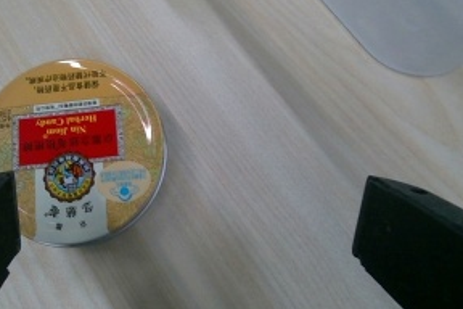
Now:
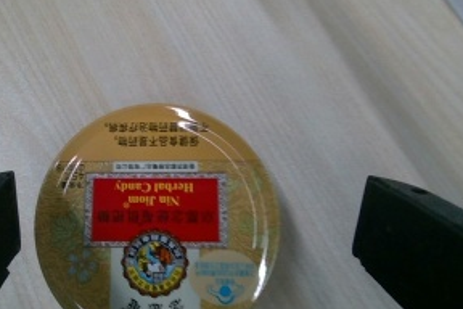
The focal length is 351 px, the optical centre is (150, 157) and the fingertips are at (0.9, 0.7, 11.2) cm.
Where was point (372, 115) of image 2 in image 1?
[246, 61]
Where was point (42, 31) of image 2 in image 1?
out of view
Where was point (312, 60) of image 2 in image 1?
[198, 25]
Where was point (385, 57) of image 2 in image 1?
[254, 17]
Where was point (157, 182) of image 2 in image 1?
[68, 117]
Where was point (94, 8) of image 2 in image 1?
[21, 0]
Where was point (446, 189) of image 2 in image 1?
[306, 111]
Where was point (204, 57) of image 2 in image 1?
[112, 29]
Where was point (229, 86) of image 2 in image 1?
[133, 49]
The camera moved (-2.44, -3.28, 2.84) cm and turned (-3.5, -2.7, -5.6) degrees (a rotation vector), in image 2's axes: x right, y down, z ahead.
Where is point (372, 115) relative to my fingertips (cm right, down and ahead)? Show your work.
Same point in image 1: (246, 61)
Lens distortion: small
With the camera's turn undone = (246, 61) rotated by (3.5, 2.7, 5.6) degrees = (276, 47)
Parallax in x = 276 - 372 = -96 px
Pixels from centre = 276 - 150 = 126 px
Depth = (focal length * move right - pixels from centre * move ahead) / parallax = (351 * (-2.44) - 126 * 2.84) / (-96) = (-856.44 - 357.84) / (-96) = -1214.28 / (-96) = 12.6 cm
Right of the camera = (x - centre x) * depth / focal length = (372 - 150) * 12.6 / 351 = 8.0 cm
Down from the camera = (y - centre y) * depth / focal length = (115 - 157) * 12.6 / 351 = -1.5 cm
Offset = (right, down, depth) - fingertips = (8.0, -1.5, 12.6) - (0.9, 0.7, 11.2) = (7.1, -2.2, 1.4) cm
Between the fingers? no
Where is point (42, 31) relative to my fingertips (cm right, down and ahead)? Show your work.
Same point in image 1: out of view, so can't triangulate
Estimated depth ≈ 13.7 cm
Right of the camera = (x - centre x) * depth / focal length = (42 - 150) * 13.7 / 351 = -4.2 cm
Down from the camera = (y - centre y) * depth / focal length = (31 - 157) * 13.7 / 351 = -4.9 cm
Offset = (right, down, depth) - fingertips = (-4.2, -4.9, 13.7) - (0.9, 0.7, 11.2) = (-5.1, -5.6, 2.5) cm
Between the fingers? no
